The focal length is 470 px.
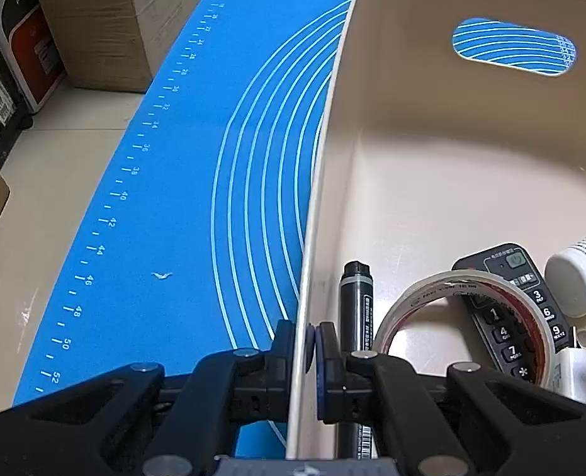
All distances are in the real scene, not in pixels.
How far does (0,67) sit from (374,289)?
3.171ft

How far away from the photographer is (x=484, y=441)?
0.228ft

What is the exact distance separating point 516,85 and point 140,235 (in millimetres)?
250

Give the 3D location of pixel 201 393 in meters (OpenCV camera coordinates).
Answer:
(-0.018, 0.030, 0.085)

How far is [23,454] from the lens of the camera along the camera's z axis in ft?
0.188

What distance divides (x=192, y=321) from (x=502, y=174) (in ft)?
0.700

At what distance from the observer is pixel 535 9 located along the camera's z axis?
0.221 metres

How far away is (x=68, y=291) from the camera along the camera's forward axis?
0.247m

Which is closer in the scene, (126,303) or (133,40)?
(126,303)

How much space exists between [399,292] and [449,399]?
16.2 centimetres

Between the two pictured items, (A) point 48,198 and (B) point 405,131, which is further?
(A) point 48,198

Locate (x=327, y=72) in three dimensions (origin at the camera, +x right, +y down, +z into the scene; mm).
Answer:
(26, -125, 338)

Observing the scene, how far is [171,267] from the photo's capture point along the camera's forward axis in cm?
25.5

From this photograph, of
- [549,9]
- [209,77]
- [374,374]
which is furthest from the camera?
[209,77]

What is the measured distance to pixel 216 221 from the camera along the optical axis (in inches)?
10.63

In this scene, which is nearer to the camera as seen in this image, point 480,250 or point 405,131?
point 480,250

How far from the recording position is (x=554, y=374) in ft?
0.594

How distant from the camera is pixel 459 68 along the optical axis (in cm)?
26.2

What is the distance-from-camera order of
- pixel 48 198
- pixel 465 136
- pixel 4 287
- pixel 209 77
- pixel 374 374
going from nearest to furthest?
pixel 374 374
pixel 465 136
pixel 209 77
pixel 4 287
pixel 48 198

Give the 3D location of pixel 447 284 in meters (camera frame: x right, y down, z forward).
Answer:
(0.075, 0.023, 0.221)

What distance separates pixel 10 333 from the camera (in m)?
0.702

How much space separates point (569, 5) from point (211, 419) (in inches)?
10.82

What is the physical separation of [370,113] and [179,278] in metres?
0.151
